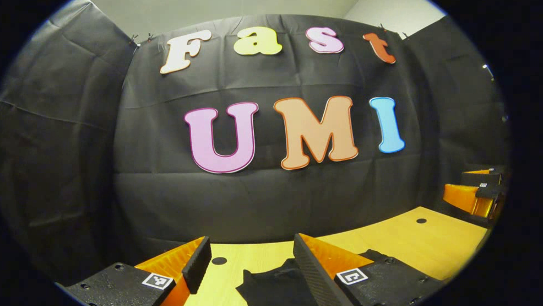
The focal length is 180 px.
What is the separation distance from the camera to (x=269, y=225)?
1.990 feet

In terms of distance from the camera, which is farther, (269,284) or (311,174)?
(311,174)

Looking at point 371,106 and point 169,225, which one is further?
point 371,106

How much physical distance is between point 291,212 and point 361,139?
42.3 cm

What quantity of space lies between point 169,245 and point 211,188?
370 mm

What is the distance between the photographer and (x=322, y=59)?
673 millimetres

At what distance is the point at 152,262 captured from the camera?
0.227ft

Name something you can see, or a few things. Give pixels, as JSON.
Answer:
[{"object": "black garment", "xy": [281, 297]}, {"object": "wooden table", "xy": [425, 240]}]

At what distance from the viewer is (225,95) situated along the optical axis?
63.8 cm

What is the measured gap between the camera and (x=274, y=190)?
61.7 centimetres

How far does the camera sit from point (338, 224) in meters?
0.626

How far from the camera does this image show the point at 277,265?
17.24 inches

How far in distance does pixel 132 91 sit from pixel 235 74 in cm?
54.3

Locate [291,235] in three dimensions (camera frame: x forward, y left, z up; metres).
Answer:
(0.610, -0.088, -0.364)

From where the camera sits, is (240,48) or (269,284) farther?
(240,48)

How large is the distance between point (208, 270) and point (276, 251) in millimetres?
244

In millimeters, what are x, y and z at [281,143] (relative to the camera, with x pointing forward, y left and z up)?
(626, -35, 40)

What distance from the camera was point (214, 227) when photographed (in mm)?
588
